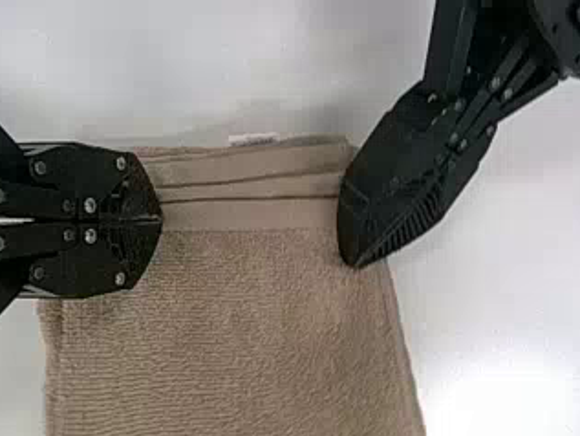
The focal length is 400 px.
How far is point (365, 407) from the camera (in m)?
0.215
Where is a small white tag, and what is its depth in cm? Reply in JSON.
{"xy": [247, 140], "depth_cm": 22.8}
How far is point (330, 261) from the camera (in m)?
0.230
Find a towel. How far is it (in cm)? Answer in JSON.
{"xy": [247, 348], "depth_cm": 20.9}
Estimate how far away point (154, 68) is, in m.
0.217
